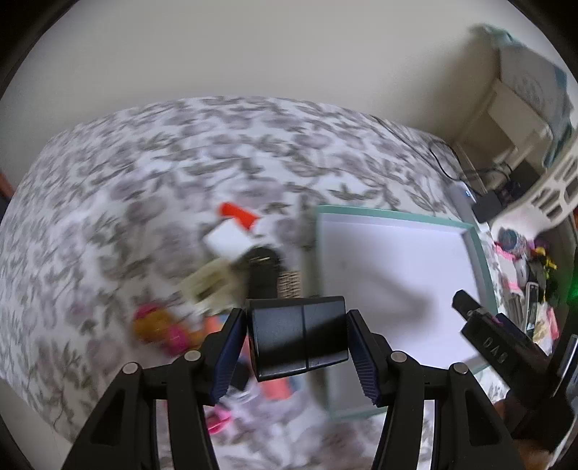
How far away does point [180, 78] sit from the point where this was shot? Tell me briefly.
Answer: Along the camera's viewing axis, point [180, 78] is 33.6 centimeters out.
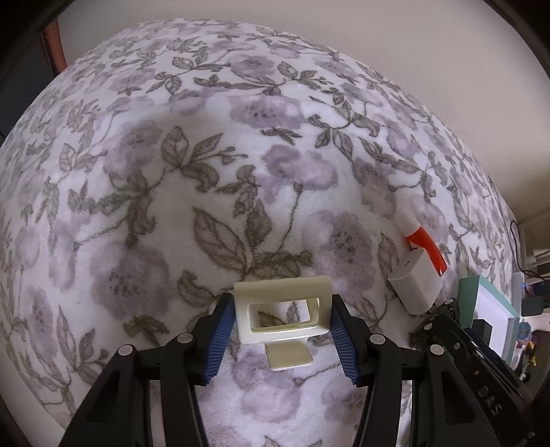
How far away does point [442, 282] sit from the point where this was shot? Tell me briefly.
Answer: Along the camera's viewing axis, point [442, 282] is 14.8 centimeters out.
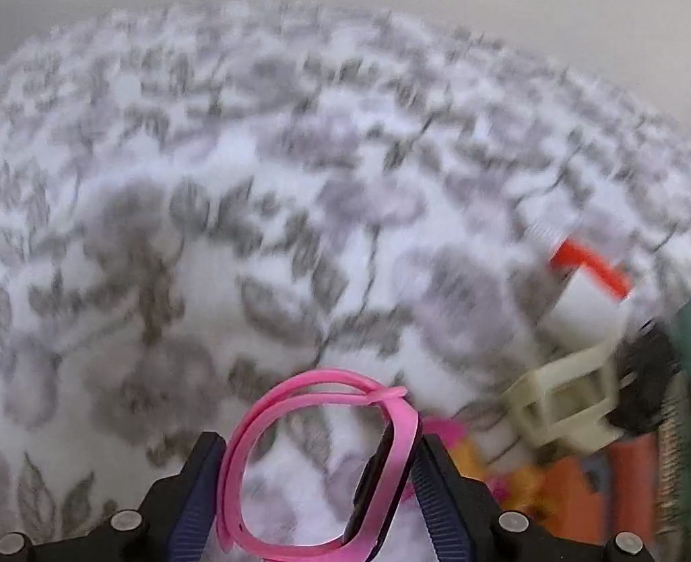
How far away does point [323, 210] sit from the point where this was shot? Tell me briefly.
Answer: Along the camera's viewing axis, point [323, 210] is 24.5 centimeters out.
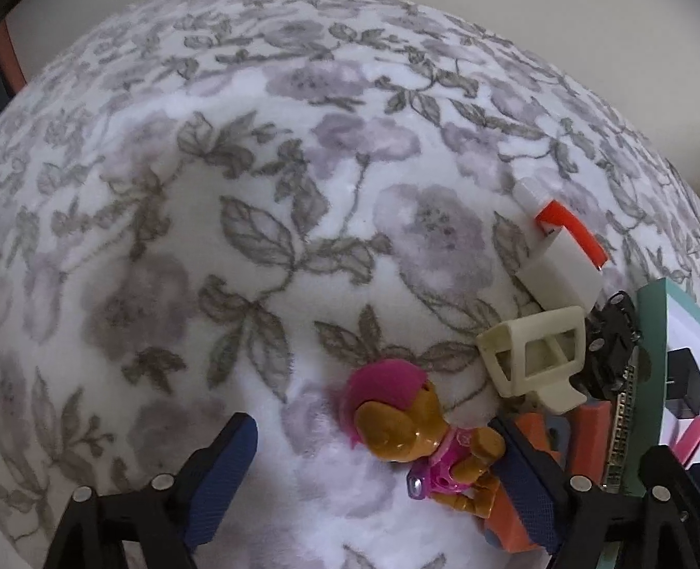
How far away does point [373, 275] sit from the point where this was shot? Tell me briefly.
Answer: Along the camera's viewing axis, point [373, 275] is 15.2 centimeters out.
